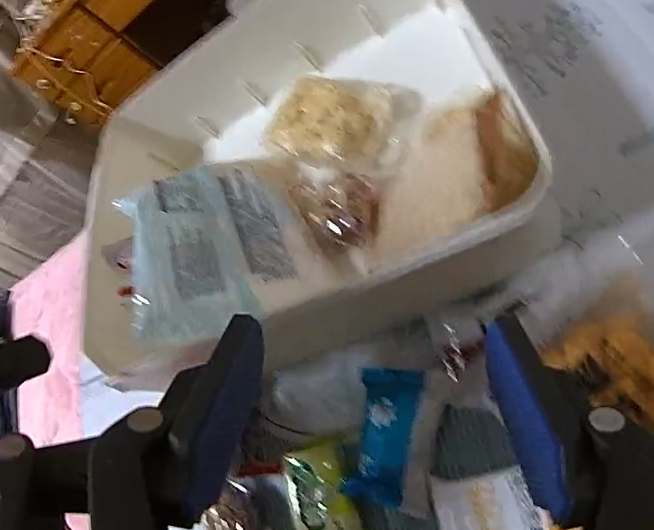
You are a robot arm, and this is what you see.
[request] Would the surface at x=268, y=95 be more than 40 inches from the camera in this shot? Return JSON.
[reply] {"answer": false}
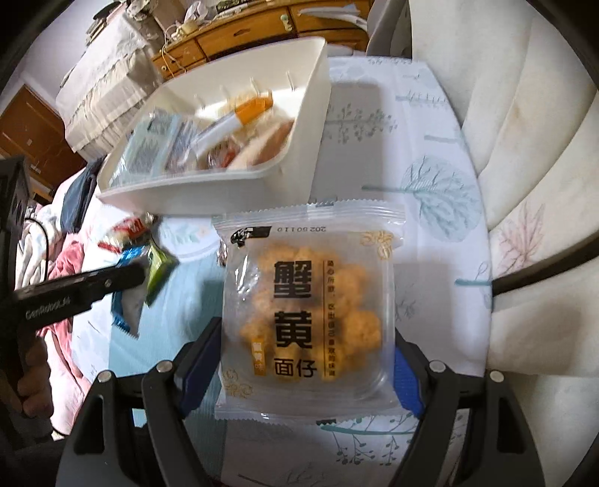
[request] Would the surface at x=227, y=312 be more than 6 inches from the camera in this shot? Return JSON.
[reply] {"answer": false}
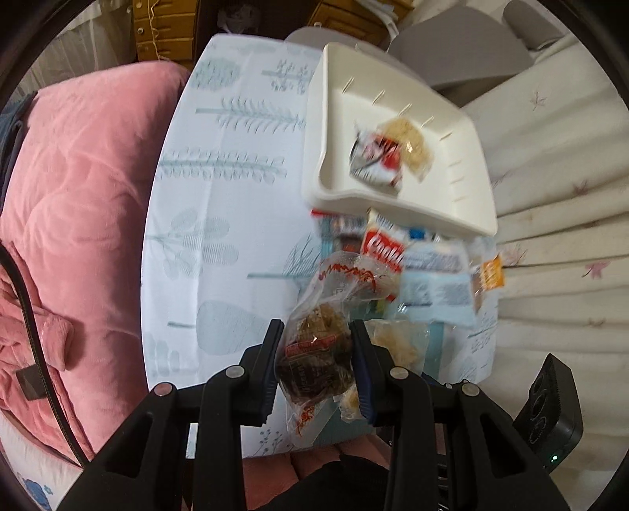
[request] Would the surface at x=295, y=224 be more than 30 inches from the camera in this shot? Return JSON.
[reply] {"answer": false}
